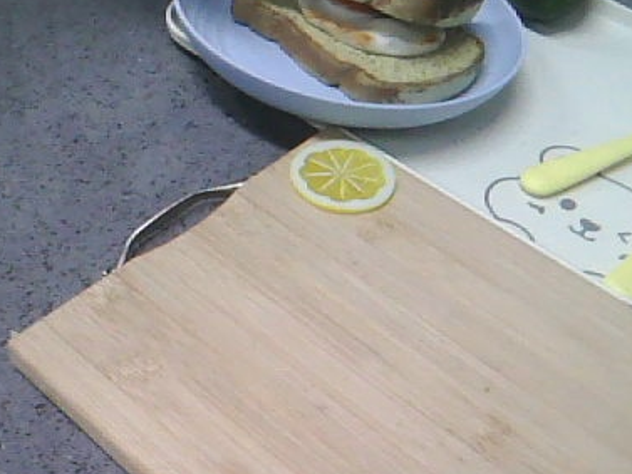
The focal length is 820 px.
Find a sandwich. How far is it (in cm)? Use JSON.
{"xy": [388, 41], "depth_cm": 49.2}
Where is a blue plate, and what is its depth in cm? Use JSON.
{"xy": [225, 41], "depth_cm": 53.5}
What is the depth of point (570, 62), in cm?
56.4
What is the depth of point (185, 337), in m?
0.386
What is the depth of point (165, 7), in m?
0.581
